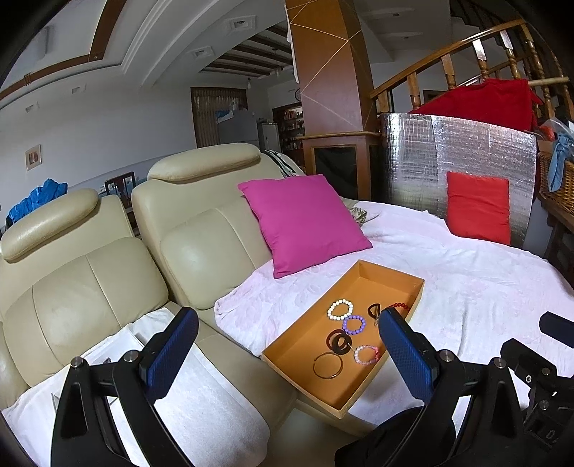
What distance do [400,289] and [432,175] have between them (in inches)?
36.49

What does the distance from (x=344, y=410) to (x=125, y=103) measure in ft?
15.540

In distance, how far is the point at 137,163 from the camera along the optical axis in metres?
3.108

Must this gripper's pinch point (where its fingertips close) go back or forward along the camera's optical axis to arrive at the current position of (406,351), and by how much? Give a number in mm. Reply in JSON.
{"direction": "back", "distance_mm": 50}

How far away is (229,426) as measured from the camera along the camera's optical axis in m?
0.292

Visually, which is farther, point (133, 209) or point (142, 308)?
point (133, 209)

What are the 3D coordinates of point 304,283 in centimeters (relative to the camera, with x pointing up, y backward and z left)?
(-11.1, -66.0, -5.3)

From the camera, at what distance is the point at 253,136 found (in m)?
4.252

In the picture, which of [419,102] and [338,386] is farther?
[419,102]

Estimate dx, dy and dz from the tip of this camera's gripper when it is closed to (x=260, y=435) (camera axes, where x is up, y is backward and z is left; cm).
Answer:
(-33.2, -18.0, 5.2)

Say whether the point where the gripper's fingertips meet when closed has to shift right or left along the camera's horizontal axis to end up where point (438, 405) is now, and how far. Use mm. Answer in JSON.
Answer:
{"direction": "right", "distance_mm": 51}

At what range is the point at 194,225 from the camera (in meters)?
0.698

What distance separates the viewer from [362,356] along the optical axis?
39.7cm

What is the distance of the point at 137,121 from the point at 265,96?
3.403m

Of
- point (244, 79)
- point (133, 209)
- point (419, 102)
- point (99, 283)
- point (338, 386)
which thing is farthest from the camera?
point (244, 79)

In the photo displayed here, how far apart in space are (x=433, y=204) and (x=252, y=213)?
42.42 inches

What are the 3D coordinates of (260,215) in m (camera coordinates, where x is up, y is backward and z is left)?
(0.108, -0.747, 0.090)

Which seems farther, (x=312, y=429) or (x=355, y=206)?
(x=355, y=206)

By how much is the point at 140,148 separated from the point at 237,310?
405.0 cm

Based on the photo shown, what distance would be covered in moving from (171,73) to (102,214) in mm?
4045

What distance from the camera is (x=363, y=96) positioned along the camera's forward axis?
0.976 metres

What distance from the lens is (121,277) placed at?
1.844ft

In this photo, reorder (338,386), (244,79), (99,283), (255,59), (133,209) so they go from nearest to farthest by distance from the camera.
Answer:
(338,386), (99,283), (133,209), (255,59), (244,79)

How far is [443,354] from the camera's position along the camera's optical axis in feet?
0.222

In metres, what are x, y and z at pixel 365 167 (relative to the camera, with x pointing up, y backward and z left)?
(0.439, -1.106, -0.435)

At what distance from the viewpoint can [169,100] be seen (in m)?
3.187

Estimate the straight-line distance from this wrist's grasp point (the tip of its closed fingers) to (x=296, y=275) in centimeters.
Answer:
58.0
